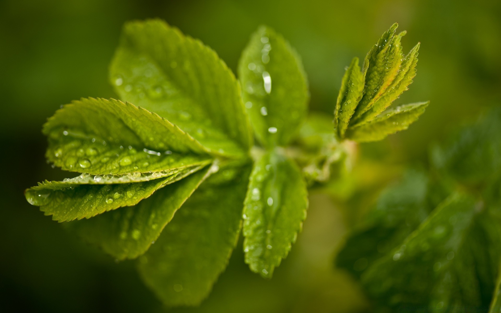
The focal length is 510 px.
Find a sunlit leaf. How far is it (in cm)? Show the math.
Position in the image: (197, 241)
Endpoints: (162, 300), (244, 168)
Apparent span = sqrt((244 - 162)**2 + (300 - 168)**2) = 155 px
Physical span ~ 3.0 cm
Depth = focal length * physical span / apparent span = 510 * 3.0 / 155 = 9.9 cm
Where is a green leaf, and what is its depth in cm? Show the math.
Position in the image: (95, 194)
Endpoints: (29, 202), (200, 167)
Apparent span = sqrt((200 - 29)**2 + (202 - 167)**2) = 175 px
Physical span ~ 2.8 cm
Depth = focal length * physical span / apparent span = 510 * 2.8 / 175 = 8.2 cm
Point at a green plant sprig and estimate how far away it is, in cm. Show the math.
Position in the image: (208, 151)
Endpoints: (43, 209), (413, 76)
Apparent span = sqrt((413 - 43)**2 + (209 - 76)**2) = 393 px
Physical span ~ 7.4 cm
Depth = focal length * physical span / apparent span = 510 * 7.4 / 393 = 9.6 cm
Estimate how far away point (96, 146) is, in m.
0.09
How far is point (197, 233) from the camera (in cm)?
9.8
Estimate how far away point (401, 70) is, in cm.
7.9
